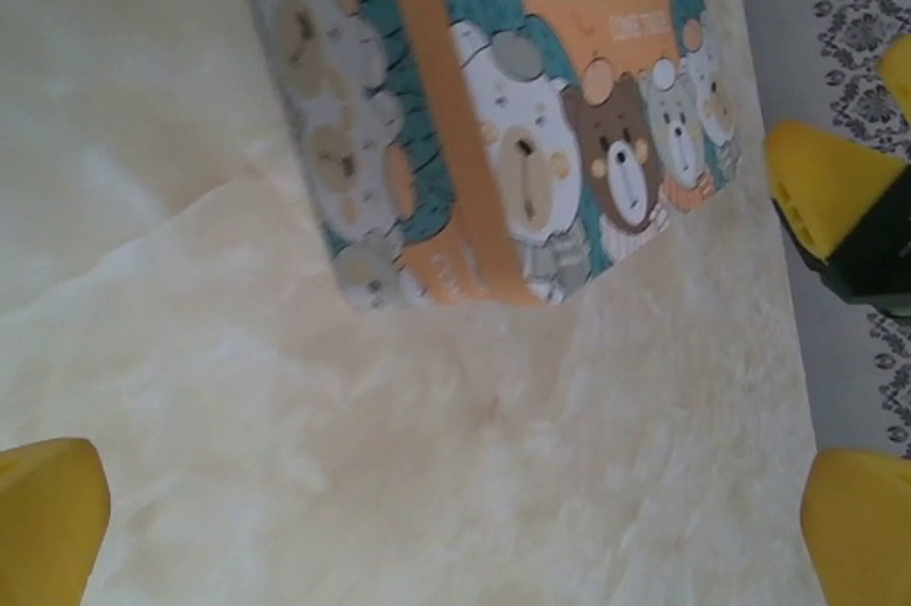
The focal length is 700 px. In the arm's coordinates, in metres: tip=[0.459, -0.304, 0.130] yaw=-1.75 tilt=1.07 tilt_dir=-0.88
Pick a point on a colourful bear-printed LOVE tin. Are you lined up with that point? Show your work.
Colourful bear-printed LOVE tin: at (489, 36)
Spot straight below the gripper: (96, 452)
Gap right in the image: about 0.049 m
Gap up in the image: about 0.100 m
Image right, in the arm's axes = (cos(yaw), sin(yaw)) = (cos(-1.75), sin(-1.75)) = (-0.178, -0.984)
Image up, in the arm's axes = (-sin(yaw), cos(yaw)) = (0.984, -0.178)
Move = gap right * image right + gap up * image up = 0.049 * (-0.178, -0.984) + 0.100 * (0.984, -0.178) = (0.090, -0.066) m
Goal = tip + move = (0.459, -0.304) + (0.090, -0.066) = (0.549, -0.370) m
Distance to move = sqrt(0.090^2 + (-0.066)^2) = 0.112 m
Lined up (within 0.02 m)? 0.112 >= 0.02, so no
